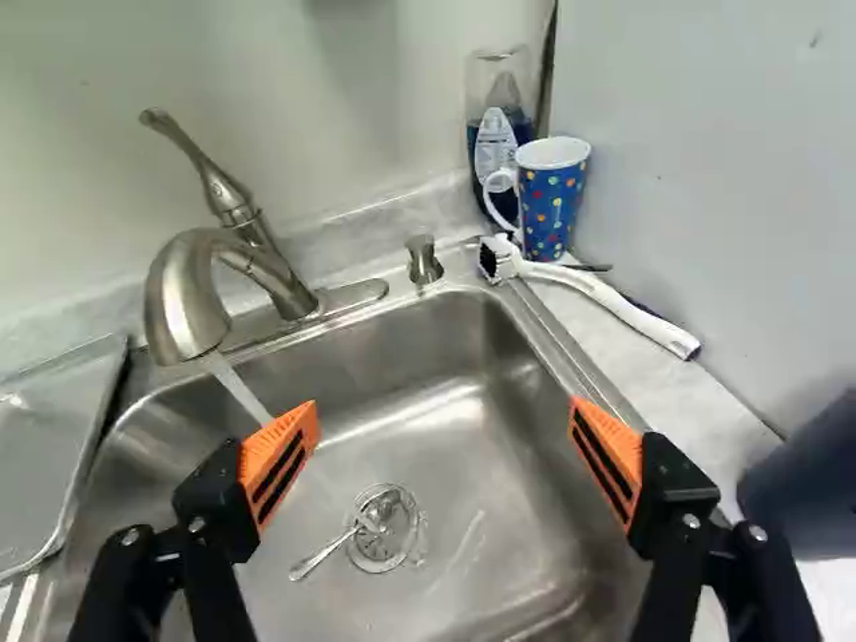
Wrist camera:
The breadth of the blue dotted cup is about 0.123 m.
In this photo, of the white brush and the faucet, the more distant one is the white brush.
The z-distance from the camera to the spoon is 0.451 m.
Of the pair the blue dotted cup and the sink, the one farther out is the sink.
